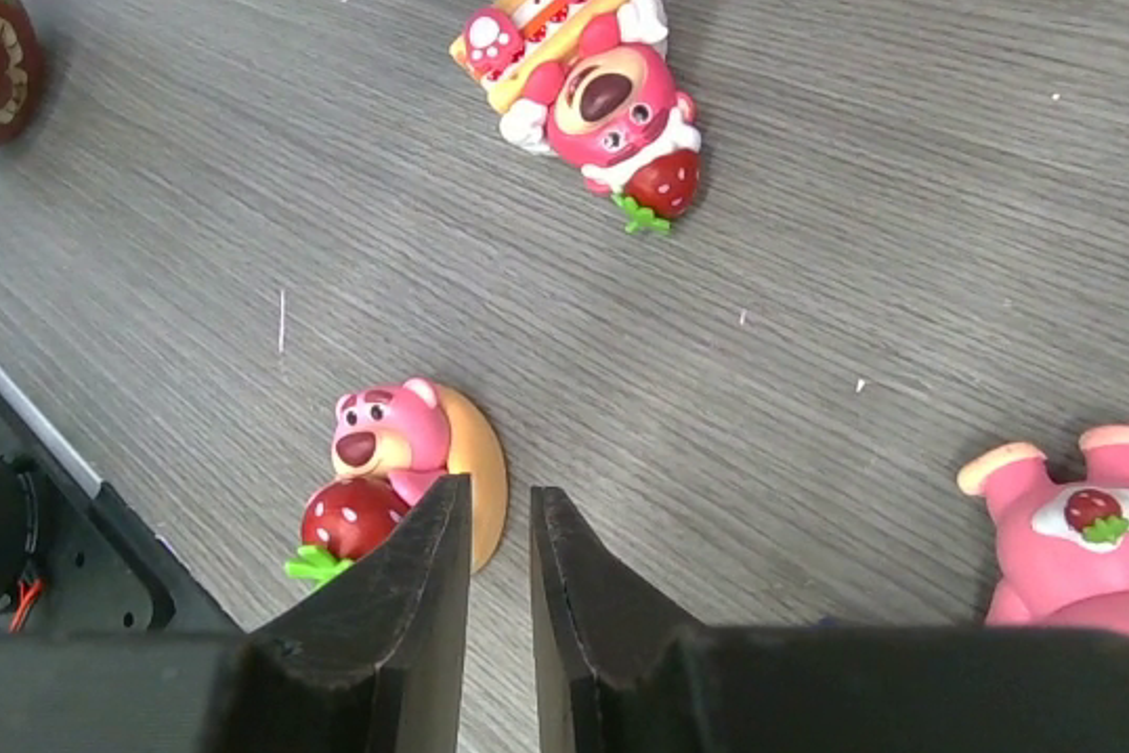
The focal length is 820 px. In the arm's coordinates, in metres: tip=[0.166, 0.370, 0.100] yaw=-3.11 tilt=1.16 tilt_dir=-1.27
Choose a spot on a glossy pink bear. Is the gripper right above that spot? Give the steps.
Glossy pink bear: pixel (1088, 548)
Where the gripper would land: (663, 530)
Gap right in the image ≈ 0.092 m
Gap up in the image ≈ -0.008 m
Image right, in the arm's axes = (cos(yaw), sin(yaw)) = (cos(-3.11), sin(-3.11)) = (-1.000, -0.032)
Image up, in the arm's axes = (-sin(yaw), cos(yaw)) = (0.032, -1.000)
Move = gap right × image right + gap up × image up = 0.092 × (-1.000, -0.032) + (-0.008) × (0.032, -1.000) = (-0.092, 0.005) m
Target = tip + move = (0.166, 0.370) + (-0.092, 0.005) = (0.074, 0.375) m
Distance to move = √((-0.092)² + 0.005²) = 0.092 m
Lined up (within 0.02 m)? 0.092 ≥ 0.02, so no
